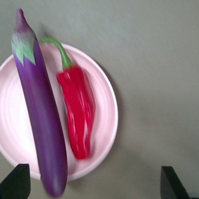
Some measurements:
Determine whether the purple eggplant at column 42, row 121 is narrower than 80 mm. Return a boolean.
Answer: true
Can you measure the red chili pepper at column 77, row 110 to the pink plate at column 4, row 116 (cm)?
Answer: 13.0
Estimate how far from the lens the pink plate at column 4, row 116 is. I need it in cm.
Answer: 34.5
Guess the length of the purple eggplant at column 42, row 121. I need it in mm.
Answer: 252
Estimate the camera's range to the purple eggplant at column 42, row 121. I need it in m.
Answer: 0.289
